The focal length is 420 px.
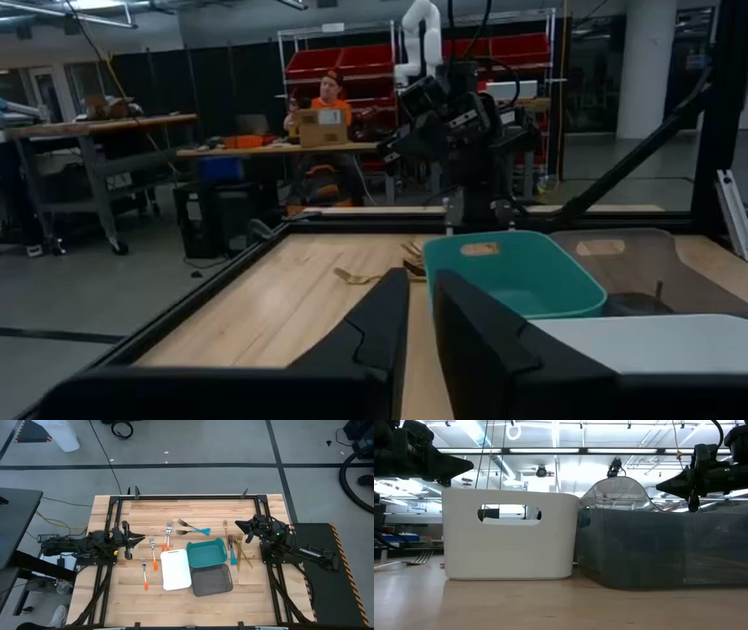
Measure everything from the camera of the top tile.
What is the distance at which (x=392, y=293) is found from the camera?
0.088 m

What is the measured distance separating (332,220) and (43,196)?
360.9cm

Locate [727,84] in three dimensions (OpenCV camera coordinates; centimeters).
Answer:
(52.3, -18.6, 60.1)

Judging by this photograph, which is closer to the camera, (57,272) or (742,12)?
(742,12)

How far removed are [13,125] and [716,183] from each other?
460.8cm

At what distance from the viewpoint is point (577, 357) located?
61 millimetres

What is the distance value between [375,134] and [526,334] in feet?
9.409

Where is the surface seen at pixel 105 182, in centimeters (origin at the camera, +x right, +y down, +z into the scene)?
(-214.9, -21.6, 341.5)

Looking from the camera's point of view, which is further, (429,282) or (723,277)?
(723,277)

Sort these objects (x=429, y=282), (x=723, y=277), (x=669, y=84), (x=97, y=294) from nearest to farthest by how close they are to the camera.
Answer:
(x=429, y=282)
(x=723, y=277)
(x=97, y=294)
(x=669, y=84)

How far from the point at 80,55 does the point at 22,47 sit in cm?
54.0

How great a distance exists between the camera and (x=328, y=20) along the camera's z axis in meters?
4.497

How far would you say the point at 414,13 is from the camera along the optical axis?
2.440m

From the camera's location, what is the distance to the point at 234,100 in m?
4.078

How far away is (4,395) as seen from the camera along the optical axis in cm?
174.8

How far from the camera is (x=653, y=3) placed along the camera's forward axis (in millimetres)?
4127

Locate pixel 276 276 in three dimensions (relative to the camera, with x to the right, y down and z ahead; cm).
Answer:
(-14.6, 10.0, 63.7)

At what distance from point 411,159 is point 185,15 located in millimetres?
4901

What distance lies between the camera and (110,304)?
251.7 cm

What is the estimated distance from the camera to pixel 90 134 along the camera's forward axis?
3333 mm

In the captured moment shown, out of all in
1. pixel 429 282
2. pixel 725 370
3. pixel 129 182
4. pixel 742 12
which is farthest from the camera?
pixel 129 182

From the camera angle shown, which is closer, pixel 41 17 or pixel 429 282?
pixel 429 282

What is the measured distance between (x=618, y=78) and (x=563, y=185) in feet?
4.862
